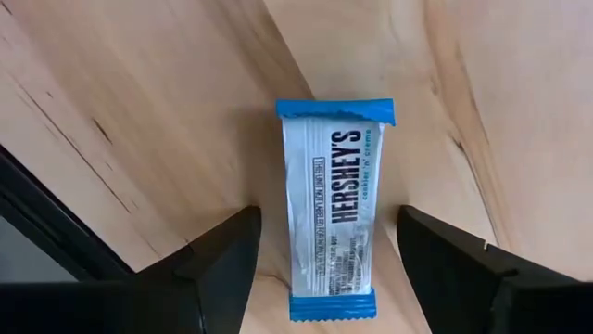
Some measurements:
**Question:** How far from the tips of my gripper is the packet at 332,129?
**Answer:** I'd put it at 0.043 metres.

